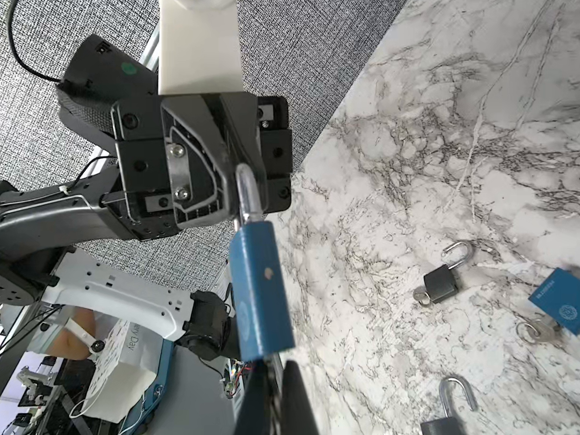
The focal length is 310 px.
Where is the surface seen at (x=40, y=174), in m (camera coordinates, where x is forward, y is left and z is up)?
(0.657, 0.542, 0.088)

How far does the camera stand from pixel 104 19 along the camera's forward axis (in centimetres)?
57.8

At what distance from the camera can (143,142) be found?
163 mm

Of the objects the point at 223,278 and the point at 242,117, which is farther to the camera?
the point at 223,278

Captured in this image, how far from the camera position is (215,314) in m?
0.53

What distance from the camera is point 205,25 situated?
0.515 feet

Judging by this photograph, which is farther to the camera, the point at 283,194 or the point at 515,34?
the point at 515,34

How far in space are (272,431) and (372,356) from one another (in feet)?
1.12

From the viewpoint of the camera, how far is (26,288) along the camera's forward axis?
374 mm

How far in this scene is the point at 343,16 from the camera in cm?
71.1

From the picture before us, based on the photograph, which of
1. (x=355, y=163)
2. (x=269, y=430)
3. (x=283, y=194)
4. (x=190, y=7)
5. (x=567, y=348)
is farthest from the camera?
(x=355, y=163)

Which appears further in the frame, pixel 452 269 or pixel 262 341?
pixel 452 269

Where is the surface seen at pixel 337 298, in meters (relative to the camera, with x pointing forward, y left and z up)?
(0.468, -0.069, -0.111)

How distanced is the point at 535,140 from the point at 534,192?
0.06 meters

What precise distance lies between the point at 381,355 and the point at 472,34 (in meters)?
0.45

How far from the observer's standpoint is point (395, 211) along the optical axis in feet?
1.47

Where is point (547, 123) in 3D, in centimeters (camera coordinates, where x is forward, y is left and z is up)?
(32.9, -26.8, 9.2)

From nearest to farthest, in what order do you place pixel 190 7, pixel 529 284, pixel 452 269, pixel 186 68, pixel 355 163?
pixel 190 7 → pixel 186 68 → pixel 529 284 → pixel 452 269 → pixel 355 163

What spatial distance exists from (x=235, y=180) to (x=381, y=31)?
802 mm

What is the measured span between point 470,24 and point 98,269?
65.2cm

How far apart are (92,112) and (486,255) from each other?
1.229 feet

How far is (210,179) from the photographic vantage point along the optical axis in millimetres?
163

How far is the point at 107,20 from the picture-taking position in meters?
0.58
